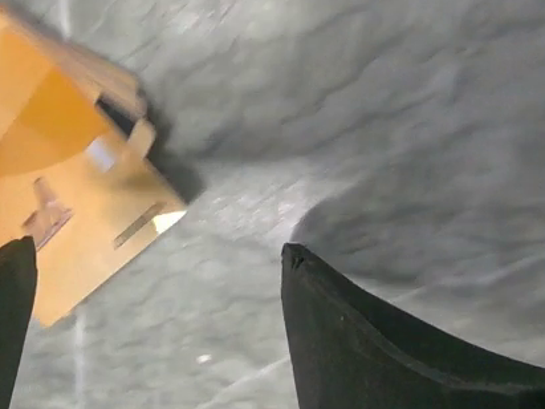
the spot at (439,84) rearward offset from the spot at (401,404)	5.4cm
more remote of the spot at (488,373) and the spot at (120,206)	The spot at (120,206)
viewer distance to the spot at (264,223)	15.6cm
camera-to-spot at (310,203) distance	14.9cm
